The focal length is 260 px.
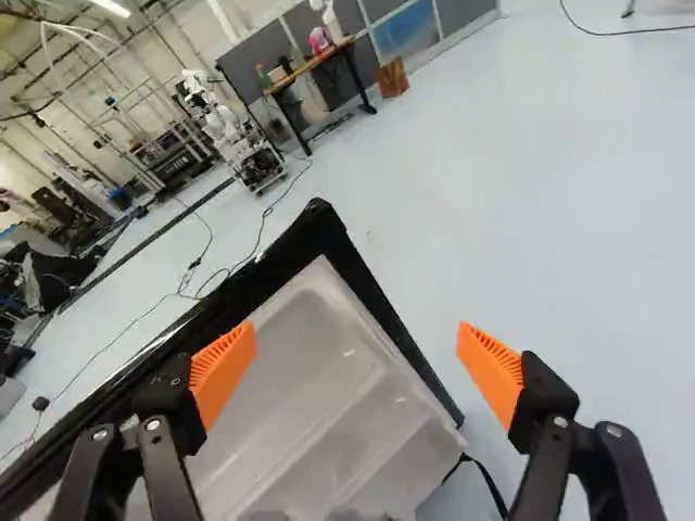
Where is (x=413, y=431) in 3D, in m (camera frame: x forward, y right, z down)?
(0.415, 0.088, 0.256)

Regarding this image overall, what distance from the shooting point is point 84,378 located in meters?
1.982

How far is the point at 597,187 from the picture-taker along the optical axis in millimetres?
1125

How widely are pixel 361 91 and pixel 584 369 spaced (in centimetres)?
332.5

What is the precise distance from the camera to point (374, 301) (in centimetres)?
28.8

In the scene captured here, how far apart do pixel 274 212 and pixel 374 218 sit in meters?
1.197

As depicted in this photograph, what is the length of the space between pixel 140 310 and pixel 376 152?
2574 mm

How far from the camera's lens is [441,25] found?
3.033m

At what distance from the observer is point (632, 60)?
5.371ft

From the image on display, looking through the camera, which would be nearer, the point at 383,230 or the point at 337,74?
the point at 383,230

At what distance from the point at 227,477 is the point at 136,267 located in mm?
3978

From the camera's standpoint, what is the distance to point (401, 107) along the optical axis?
9.222ft

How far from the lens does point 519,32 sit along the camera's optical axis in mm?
2837

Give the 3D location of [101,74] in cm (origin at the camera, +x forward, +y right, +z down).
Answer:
(537.6, -565.9, -437.2)

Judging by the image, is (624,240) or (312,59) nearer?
(624,240)

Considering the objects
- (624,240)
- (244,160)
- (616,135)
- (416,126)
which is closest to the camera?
(624,240)

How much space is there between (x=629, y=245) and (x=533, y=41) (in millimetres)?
2796

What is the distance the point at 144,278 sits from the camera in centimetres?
282.3

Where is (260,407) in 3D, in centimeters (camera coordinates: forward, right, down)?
(27.5, -10.5, 14.4)

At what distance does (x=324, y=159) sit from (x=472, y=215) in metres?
2.002

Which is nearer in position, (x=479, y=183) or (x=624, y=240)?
(x=624, y=240)

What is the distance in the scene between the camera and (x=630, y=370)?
69.3 centimetres

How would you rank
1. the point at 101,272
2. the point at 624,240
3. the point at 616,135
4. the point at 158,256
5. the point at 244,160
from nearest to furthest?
the point at 624,240, the point at 616,135, the point at 244,160, the point at 158,256, the point at 101,272
